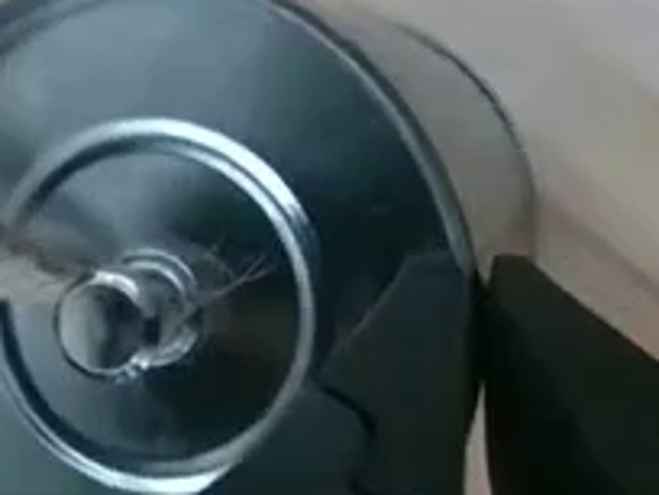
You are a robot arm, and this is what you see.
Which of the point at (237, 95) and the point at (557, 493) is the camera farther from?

The point at (237, 95)

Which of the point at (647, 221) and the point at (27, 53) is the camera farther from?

The point at (647, 221)

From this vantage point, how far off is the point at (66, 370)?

About 13.2 cm

